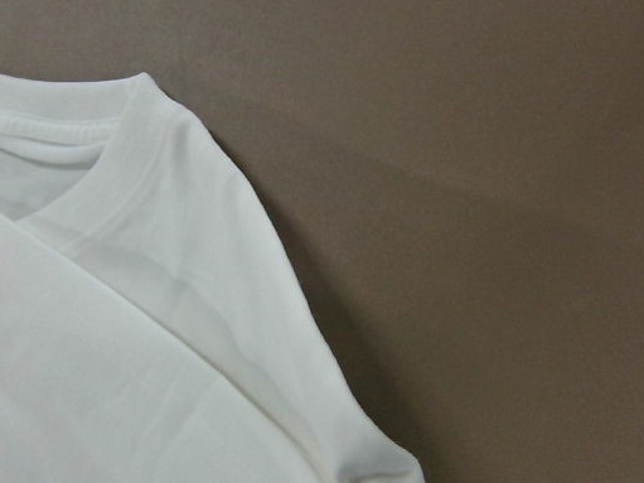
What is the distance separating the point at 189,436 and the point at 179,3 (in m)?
0.177

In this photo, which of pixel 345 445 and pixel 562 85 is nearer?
pixel 345 445

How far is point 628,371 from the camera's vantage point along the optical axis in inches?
7.86

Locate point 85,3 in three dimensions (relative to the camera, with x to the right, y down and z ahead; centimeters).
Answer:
(-10.4, -10.5, 25.3)

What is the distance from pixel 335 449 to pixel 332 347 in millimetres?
54

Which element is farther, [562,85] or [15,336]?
[15,336]

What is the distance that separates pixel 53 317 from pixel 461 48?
194mm

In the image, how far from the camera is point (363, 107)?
0.226m

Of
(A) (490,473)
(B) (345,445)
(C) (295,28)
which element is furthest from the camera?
(C) (295,28)

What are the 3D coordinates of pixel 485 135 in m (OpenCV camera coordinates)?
(0.061, -0.039, 0.217)

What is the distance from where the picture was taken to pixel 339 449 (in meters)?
0.166

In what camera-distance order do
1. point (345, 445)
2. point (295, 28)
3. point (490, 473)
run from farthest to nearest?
point (295, 28) → point (490, 473) → point (345, 445)

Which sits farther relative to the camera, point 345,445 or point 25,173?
point 25,173

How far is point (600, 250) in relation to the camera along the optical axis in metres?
0.206

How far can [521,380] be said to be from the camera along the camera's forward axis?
0.672 ft

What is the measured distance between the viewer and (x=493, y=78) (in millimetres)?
220

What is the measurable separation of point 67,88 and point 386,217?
146 millimetres

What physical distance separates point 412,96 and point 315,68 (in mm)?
40

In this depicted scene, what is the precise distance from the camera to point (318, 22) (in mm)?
234

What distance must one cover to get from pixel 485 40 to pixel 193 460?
0.626 ft

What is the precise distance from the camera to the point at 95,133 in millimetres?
241

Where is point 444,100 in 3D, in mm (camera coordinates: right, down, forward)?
(46, -54, 222)

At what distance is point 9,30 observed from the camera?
25.8 cm
